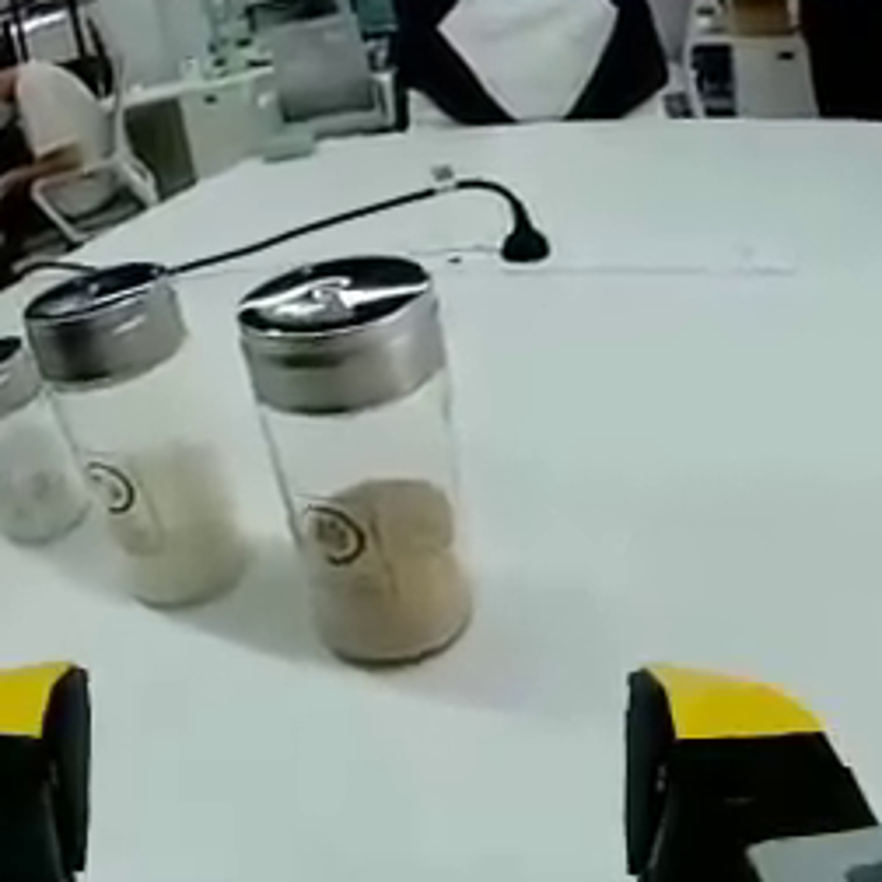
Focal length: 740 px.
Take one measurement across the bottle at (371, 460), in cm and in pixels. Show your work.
Real span: about 4.8 cm
Edge pixels: (280, 479), (451, 444)
Apparent span = sqrt((451 - 280)^2 + (479 - 444)^2) = 175 px
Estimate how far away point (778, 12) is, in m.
2.230
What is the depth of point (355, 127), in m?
3.334
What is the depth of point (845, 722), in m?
0.158
